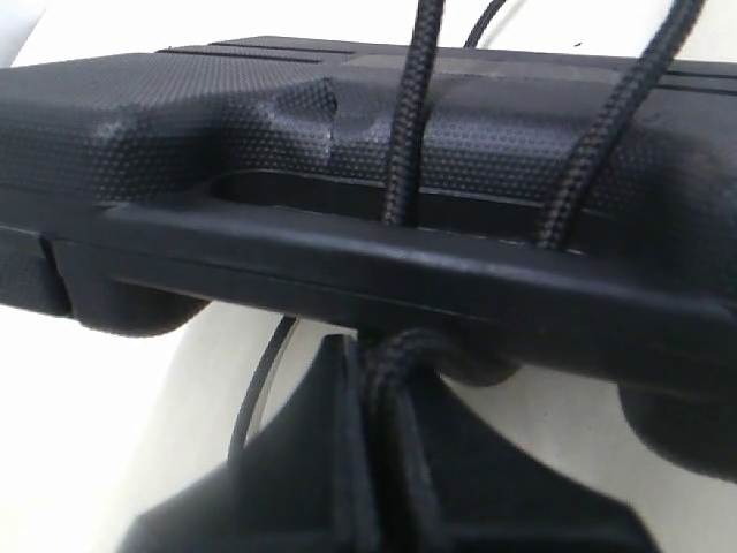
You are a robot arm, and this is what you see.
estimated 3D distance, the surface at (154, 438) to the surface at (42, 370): 84 mm
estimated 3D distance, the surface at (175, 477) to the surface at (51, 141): 194 mm
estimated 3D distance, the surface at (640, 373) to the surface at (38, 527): 286 mm
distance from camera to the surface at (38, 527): 270 mm
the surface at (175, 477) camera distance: 263 mm
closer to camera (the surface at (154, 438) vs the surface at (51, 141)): The surface at (51, 141)
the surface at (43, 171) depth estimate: 121 mm
